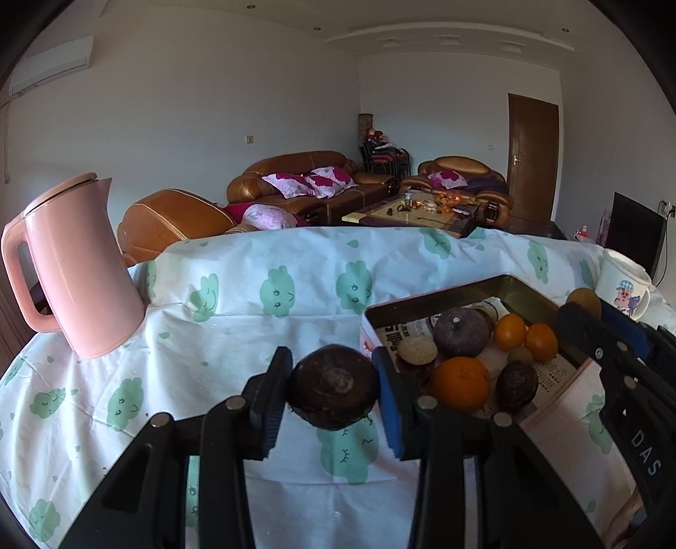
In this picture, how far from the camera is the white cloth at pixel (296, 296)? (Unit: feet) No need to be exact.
Approximately 1 ft.

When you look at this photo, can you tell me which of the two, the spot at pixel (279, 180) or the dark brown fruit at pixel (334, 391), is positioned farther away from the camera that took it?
That would be the spot at pixel (279, 180).

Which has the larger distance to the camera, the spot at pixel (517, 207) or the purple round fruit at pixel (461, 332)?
The spot at pixel (517, 207) is further.

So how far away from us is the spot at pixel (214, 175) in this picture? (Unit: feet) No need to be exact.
About 7 ft from the camera.

